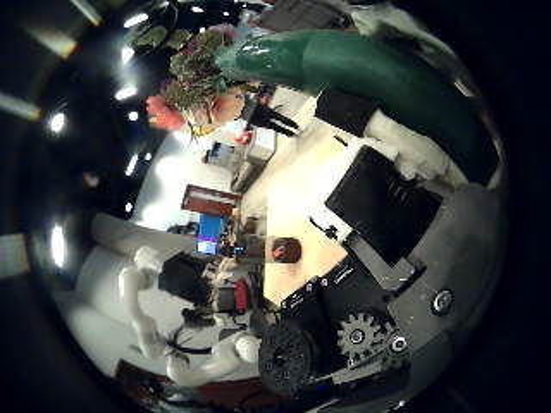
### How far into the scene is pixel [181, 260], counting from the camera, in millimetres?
approx. 296 mm

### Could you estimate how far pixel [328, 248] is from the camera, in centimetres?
approx. 43.4 cm

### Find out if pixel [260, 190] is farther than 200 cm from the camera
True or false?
true

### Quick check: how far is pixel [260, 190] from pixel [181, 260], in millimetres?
approx. 2963 mm

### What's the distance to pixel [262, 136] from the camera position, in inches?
approx. 112.2 in

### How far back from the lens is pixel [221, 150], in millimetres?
approx. 4298 mm

